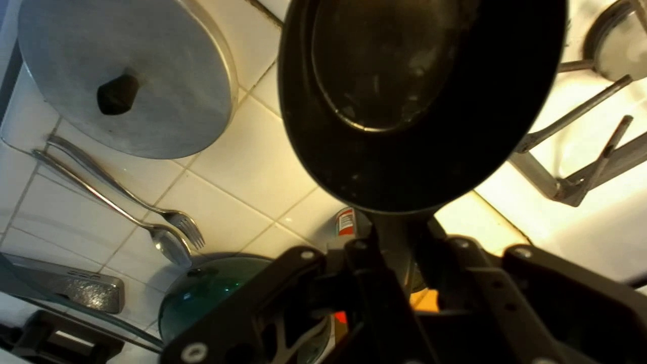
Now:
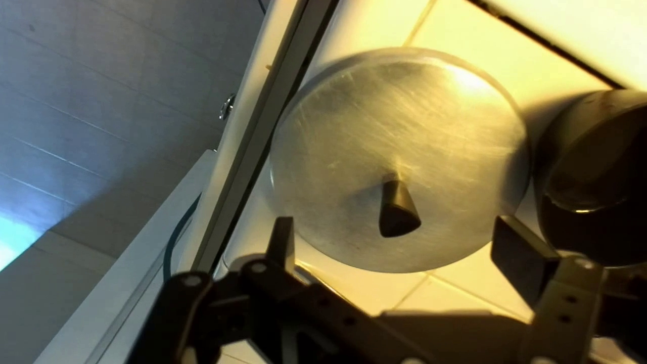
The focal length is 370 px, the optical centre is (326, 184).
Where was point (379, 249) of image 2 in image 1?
[128, 135]
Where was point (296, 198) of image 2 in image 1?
[47, 77]
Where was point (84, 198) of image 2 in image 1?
out of view
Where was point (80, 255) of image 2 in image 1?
out of view
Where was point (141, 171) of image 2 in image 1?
out of view
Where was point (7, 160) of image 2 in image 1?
out of view
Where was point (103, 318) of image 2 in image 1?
out of view
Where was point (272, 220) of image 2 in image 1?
[42, 99]
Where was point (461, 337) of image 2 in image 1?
on the gripper
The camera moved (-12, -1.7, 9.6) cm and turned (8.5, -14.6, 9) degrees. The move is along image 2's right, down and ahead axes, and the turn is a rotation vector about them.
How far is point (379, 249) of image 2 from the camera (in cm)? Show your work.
Same point in image 1: (128, 135)
Lens distortion: small
Without the rotation = (128, 135) rotated by (-8.5, 14.6, -9) degrees = (236, 214)
Disparity in x = 236 - 379 = -143 px
Pixels from centre = 236 - 326 = -90 px
Depth = (focal length · move right - pixels from centre · move ahead) / disparity = (370 · (-12) - (-90) · 9.6) / (-143) = (-4440 - (-864)) / (-143) = -3576 / (-143) = 25.0 cm
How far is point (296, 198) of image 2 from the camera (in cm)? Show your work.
Same point in image 1: (47, 77)
Lens distortion: small
Without the rotation = (47, 77) rotated by (-8.5, 14.6, -9) degrees = (170, 176)
Disparity in x = 170 - 296 = -126 px
Pixels from centre = 170 - 326 = -156 px
Depth = (focal length · move right - pixels from centre · move ahead) / disparity = (370 · (-12) - (-156) · 9.6) / (-126) = (-4440 - (-1497.6)) / (-126) = -2942.4 / (-126) = 23.4 cm
